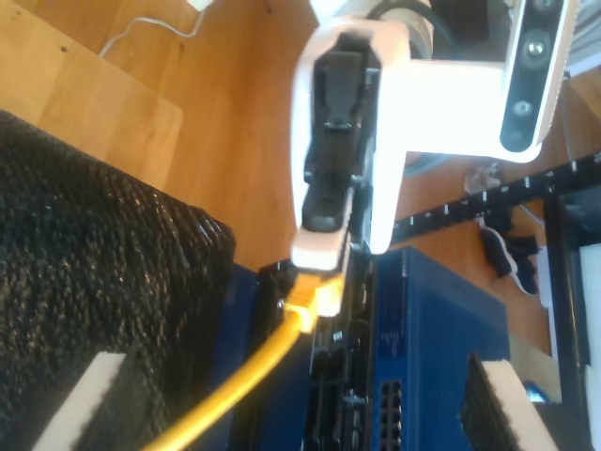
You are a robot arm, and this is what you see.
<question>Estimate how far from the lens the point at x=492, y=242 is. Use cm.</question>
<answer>Roughly 319.5 cm.</answer>
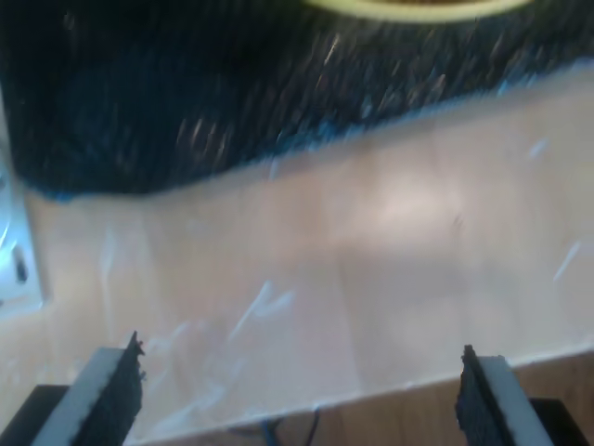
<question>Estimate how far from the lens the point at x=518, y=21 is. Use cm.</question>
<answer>Roughly 33.6 cm.</answer>
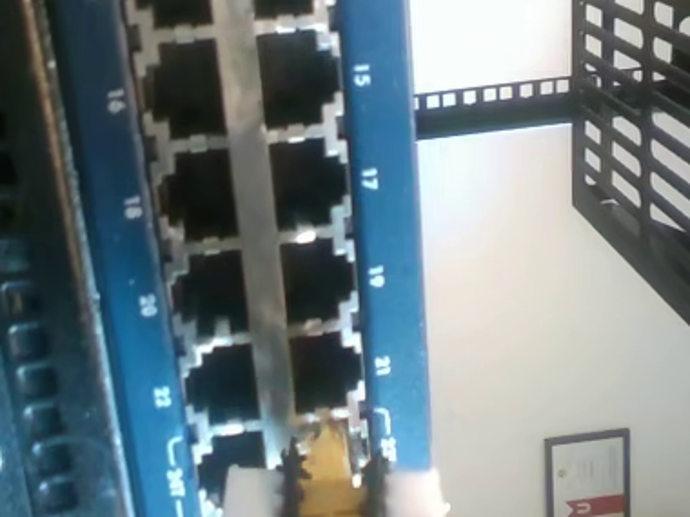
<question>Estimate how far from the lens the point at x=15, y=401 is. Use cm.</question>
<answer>Roughly 14.1 cm.</answer>
